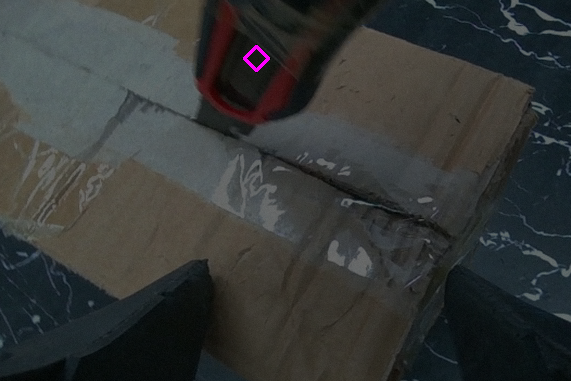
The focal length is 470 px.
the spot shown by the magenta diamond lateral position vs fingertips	Left 0.6 inches
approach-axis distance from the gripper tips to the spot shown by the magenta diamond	0.8 inches
